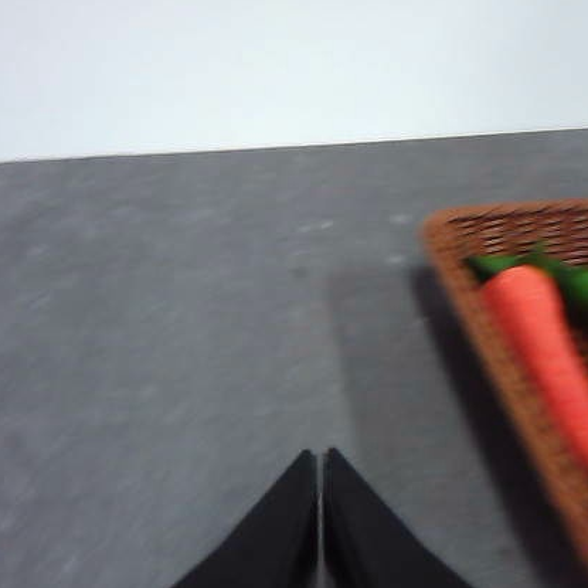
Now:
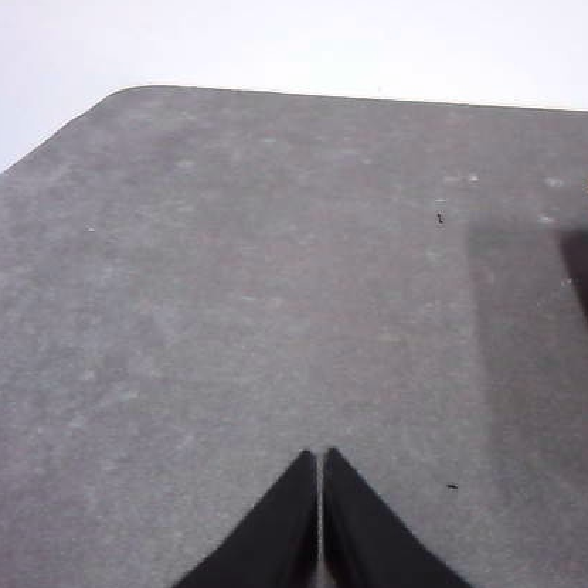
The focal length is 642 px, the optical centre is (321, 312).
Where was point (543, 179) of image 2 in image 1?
[388, 216]
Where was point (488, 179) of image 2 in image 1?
[339, 223]
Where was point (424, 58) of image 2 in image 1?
[265, 109]
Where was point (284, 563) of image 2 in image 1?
on the gripper
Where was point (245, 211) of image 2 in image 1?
[107, 294]
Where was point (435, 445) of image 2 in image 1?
hidden
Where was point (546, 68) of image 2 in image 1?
[378, 106]
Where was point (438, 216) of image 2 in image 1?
[297, 270]
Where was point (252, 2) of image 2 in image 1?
[85, 71]
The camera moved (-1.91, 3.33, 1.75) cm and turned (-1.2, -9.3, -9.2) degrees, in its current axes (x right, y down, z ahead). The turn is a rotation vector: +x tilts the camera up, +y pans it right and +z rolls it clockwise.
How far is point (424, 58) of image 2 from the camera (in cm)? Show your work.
Same point in image 1: (265, 109)
Lens distortion: small
Corrected for the turn = (265, 109) rotated by (1.2, 9.3, 9.2) degrees = (404, 95)
Parallax in y = 95 - 58 = 37 px
Pixels from centre = 95 - 312 = -217 px
Depth = (focal length * move down - pixels from centre * move ahead) / parallax = (642 * 3.33 - (-217) * 1.75) / 37 = (2137.86 - (-379.75)) / 37 = 2517.61 / 37 = 68.0 cm
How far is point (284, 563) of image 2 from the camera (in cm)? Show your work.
Same point in image 1: it moves with the camera, so can't triangulate
Depth: about 8.3 cm
